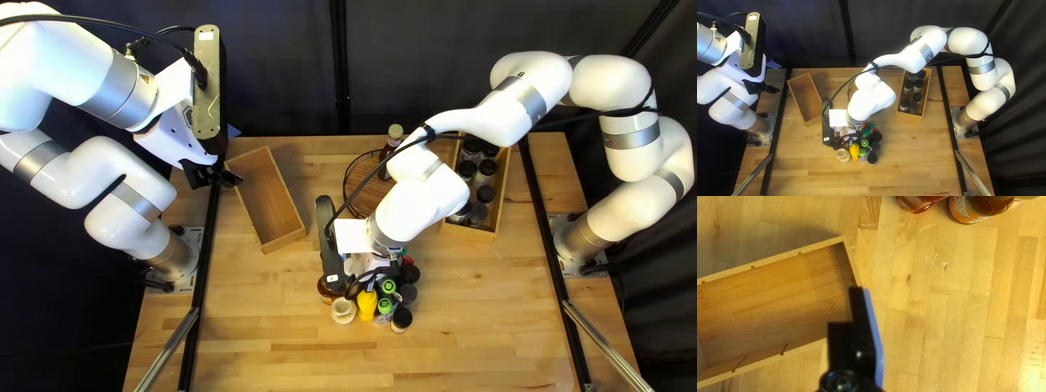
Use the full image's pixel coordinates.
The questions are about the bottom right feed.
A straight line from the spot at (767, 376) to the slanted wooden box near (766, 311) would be 0.095 m long.
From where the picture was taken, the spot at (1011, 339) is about 0.646 m away.
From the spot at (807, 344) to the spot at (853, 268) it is 0.113 m.
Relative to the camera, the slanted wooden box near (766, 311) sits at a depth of 0.600 m.
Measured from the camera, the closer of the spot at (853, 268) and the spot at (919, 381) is the spot at (853, 268).
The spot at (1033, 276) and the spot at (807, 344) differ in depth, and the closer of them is the spot at (807, 344).
